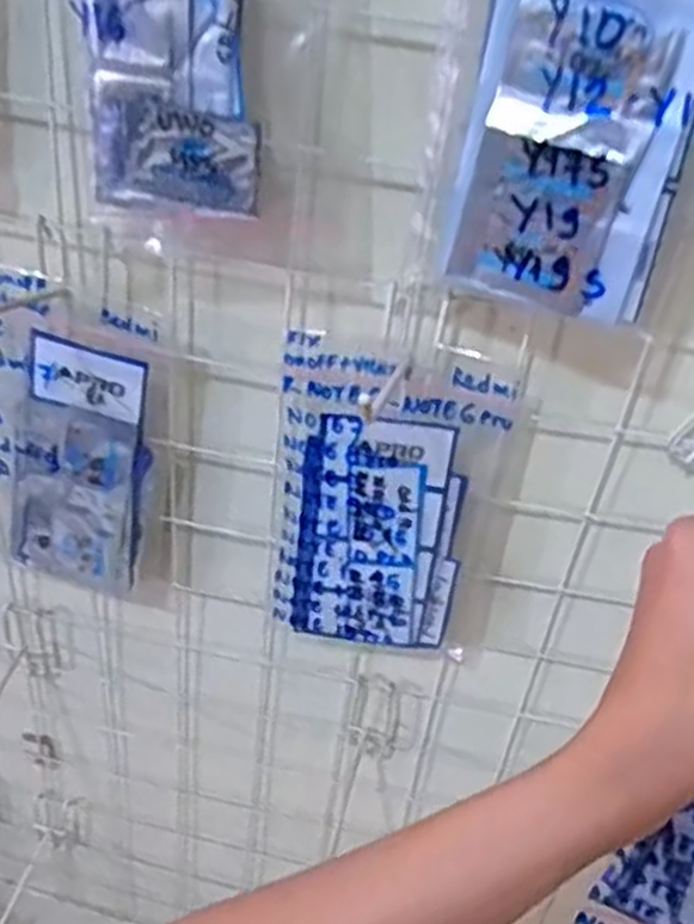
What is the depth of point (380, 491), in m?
0.488
